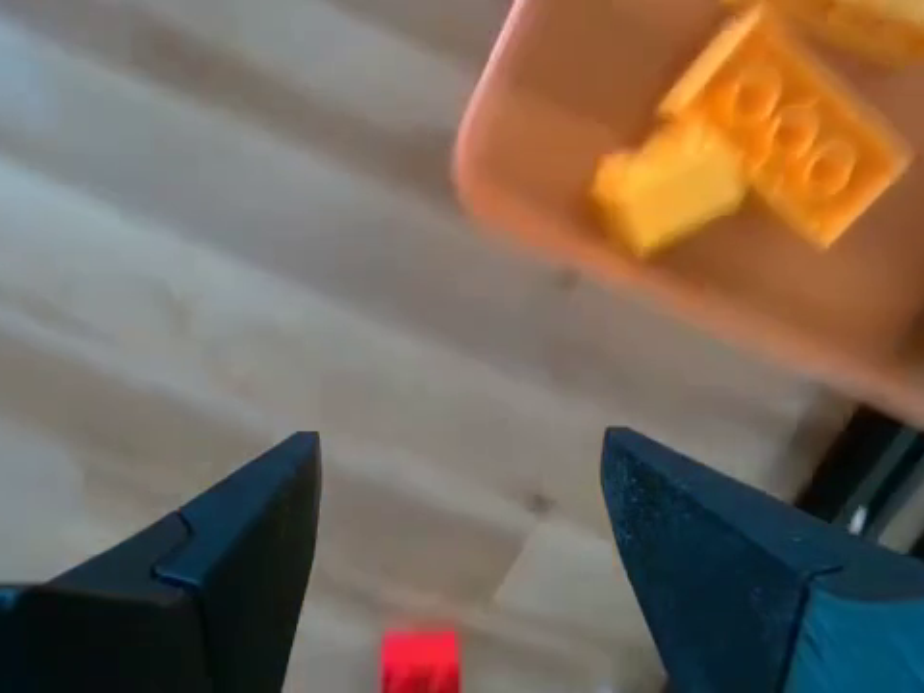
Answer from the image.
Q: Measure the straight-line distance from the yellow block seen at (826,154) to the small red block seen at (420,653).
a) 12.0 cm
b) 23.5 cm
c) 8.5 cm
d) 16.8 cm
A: b
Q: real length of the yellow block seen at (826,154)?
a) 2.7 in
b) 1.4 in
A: a
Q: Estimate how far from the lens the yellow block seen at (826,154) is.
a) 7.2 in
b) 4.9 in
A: a
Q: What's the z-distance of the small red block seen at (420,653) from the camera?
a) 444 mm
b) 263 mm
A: b
